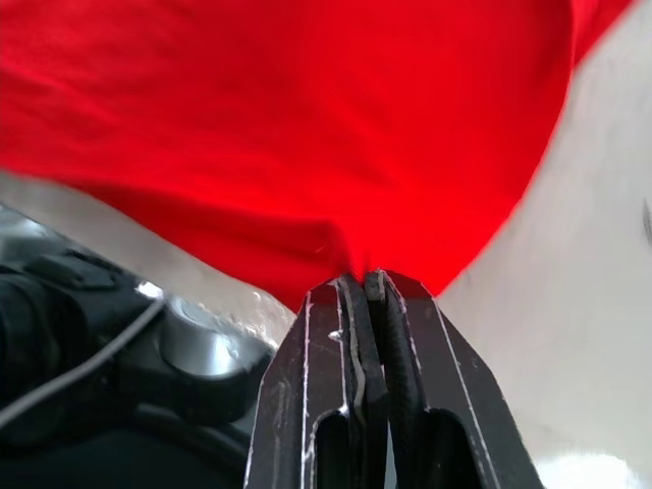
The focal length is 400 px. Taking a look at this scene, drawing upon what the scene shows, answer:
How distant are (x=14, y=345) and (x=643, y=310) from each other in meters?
0.360

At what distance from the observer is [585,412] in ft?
0.497

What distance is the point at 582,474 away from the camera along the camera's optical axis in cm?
15.0

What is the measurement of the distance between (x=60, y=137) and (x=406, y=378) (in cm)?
21.3

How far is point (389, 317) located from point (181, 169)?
13.7 cm

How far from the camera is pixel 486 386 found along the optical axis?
0.061 metres

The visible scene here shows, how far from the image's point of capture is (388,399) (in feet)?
0.219

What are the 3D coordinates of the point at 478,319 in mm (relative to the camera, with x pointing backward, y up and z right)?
(-161, -31, 62)

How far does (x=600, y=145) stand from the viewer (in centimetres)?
15.3

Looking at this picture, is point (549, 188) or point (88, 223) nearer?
point (549, 188)

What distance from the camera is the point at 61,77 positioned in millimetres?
202

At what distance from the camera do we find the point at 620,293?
150 mm

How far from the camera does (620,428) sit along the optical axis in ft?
0.487

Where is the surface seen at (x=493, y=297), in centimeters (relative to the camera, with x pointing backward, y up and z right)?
(-16.0, -2.2, 6.8)

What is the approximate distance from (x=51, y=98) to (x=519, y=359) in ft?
0.828

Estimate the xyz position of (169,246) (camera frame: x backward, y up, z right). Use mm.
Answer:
(-197, -1, -78)

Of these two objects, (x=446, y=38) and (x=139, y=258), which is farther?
(x=139, y=258)

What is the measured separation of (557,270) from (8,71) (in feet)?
0.916

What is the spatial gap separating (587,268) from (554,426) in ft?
0.206

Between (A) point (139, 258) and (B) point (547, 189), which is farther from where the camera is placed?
(A) point (139, 258)

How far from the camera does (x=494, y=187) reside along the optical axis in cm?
15.5
